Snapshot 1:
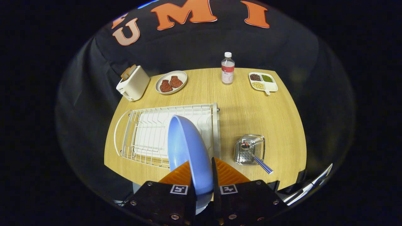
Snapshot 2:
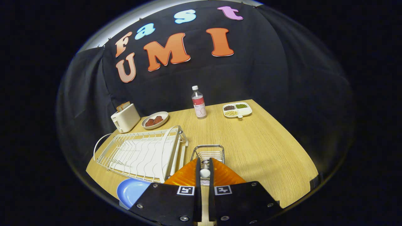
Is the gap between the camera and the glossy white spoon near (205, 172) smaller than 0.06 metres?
Nope
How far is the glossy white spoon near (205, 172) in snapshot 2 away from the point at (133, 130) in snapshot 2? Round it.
0.68 metres
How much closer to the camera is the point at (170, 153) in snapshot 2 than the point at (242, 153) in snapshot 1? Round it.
0.05 metres
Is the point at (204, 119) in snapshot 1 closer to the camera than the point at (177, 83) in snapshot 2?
Yep
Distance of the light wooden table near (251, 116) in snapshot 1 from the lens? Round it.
0.39 metres
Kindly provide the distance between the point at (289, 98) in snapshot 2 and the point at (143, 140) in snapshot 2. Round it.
1.08 metres
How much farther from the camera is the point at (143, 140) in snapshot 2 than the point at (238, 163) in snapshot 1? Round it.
0.15 metres
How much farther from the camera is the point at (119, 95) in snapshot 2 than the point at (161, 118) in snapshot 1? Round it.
0.34 metres
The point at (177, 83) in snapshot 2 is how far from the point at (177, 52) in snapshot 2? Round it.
0.27 metres
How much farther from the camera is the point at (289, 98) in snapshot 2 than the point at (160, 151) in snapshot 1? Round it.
0.26 metres
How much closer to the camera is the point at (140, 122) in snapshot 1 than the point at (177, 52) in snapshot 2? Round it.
0.12 metres
